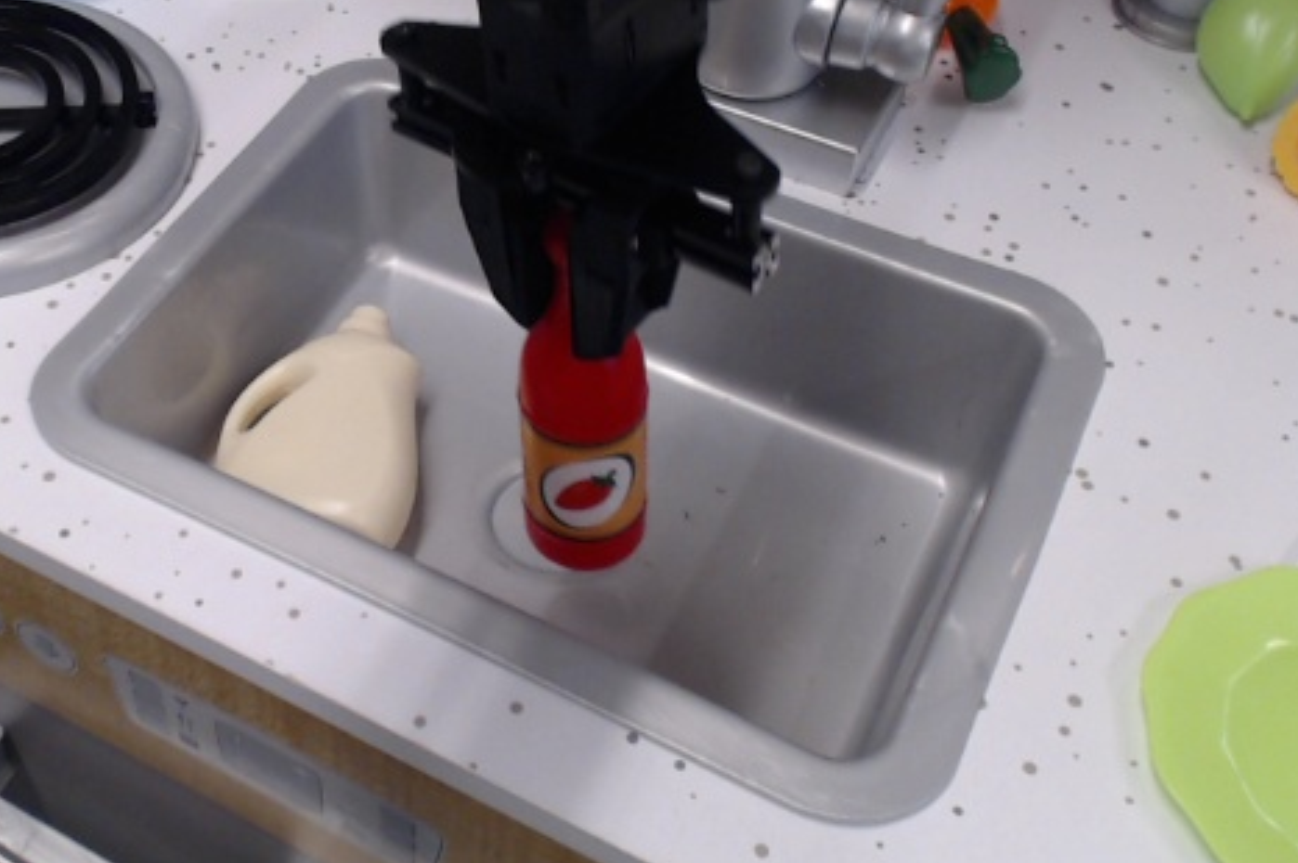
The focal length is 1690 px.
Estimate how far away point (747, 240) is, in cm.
35.3
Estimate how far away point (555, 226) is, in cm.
41.1
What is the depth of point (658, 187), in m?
0.361
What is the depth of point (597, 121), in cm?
35.1
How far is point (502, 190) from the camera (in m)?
0.384
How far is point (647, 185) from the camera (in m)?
0.360
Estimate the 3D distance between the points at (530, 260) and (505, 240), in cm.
1.6
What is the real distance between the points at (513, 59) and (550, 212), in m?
0.063
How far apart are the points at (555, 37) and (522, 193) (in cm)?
6.0
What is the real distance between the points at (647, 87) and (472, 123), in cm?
4.3
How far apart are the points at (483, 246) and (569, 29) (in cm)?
7.8
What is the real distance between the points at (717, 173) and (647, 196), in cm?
2.1
